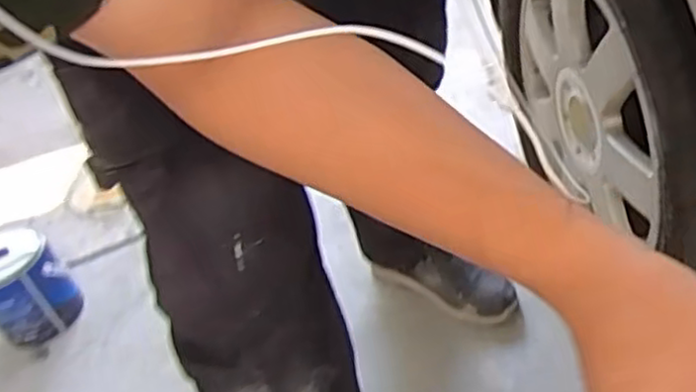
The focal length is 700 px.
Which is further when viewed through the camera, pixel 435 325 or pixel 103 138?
pixel 435 325

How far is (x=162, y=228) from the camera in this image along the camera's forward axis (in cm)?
52.1

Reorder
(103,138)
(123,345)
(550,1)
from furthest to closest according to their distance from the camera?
1. (123,345)
2. (550,1)
3. (103,138)

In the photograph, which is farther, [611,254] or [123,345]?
[123,345]

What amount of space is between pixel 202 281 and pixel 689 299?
344 mm

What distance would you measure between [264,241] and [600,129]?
474mm

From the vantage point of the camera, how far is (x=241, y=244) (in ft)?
1.65

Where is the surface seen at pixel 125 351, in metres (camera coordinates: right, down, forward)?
(-0.373, 0.262, 1.185)

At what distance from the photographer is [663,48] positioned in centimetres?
62.5

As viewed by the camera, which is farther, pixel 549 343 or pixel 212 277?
pixel 549 343

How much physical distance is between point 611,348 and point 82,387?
1010 mm

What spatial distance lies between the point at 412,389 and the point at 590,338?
2.330 ft

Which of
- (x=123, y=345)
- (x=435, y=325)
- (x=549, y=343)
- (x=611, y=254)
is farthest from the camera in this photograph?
(x=123, y=345)

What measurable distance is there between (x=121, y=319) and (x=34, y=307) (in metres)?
0.14

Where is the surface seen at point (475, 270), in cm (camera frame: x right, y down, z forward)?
(19.3, 11.3, 105.2)

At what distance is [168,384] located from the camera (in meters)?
1.14

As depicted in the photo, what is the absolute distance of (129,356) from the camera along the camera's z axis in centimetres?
117.7

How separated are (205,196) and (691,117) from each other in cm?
42.5

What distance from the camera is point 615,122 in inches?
31.30

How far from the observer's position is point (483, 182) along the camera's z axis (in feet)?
1.07

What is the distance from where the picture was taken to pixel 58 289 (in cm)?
123.8

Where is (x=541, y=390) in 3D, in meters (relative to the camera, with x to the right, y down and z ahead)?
(0.253, 0.254, 0.903)

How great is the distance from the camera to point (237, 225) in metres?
0.50
